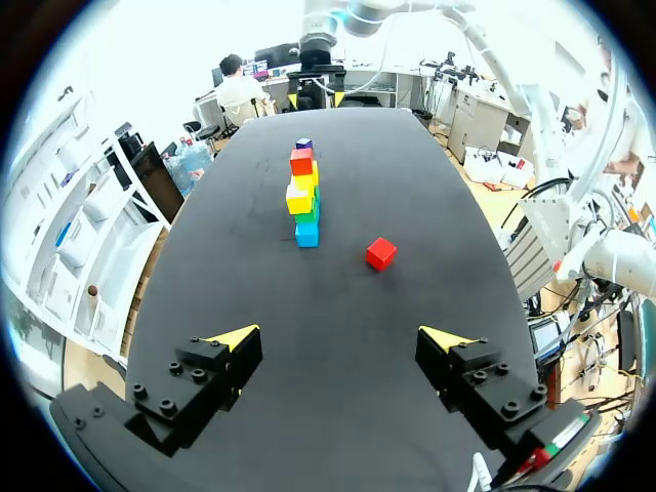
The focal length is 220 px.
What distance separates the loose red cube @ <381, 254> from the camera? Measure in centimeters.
Close to 29.0 centimetres.
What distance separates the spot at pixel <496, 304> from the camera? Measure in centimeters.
Close to 25.6 centimetres.
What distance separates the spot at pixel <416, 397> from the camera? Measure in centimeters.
Close to 20.0 centimetres.
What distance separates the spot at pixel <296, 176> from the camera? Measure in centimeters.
Close to 30.3 centimetres.
